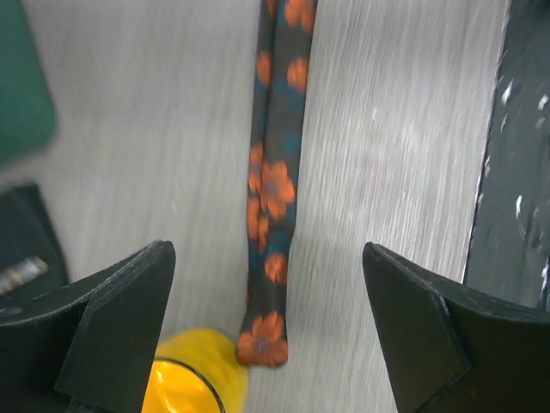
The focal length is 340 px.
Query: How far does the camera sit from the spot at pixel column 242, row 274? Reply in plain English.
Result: The depth of the spot at pixel column 242, row 274 is 11.1 in.
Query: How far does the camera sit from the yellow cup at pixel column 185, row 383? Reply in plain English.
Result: The depth of the yellow cup at pixel column 185, row 383 is 7.9 in.
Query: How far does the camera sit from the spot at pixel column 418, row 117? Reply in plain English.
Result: The depth of the spot at pixel column 418, row 117 is 10.9 in.
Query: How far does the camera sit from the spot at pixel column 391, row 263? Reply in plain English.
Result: The depth of the spot at pixel column 391, row 263 is 4.5 in.
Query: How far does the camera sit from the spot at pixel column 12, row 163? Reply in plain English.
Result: The depth of the spot at pixel column 12, row 163 is 12.1 in.
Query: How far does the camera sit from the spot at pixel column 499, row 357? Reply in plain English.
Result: The depth of the spot at pixel column 499, row 357 is 2.4 in.
